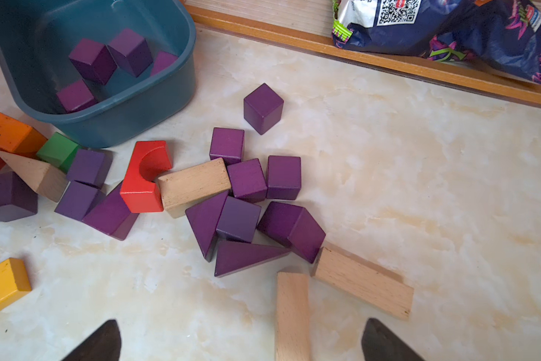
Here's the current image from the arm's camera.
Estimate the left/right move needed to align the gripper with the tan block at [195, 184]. Something like 1.5 inches to the left.
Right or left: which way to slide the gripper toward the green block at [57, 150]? It's left for the green block at [57, 150].
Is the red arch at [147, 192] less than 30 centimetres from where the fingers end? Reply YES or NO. YES.
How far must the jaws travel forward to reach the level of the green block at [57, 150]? 6.8 inches from the fingertips.
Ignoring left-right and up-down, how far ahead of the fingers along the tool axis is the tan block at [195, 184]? Something like 5.3 inches.
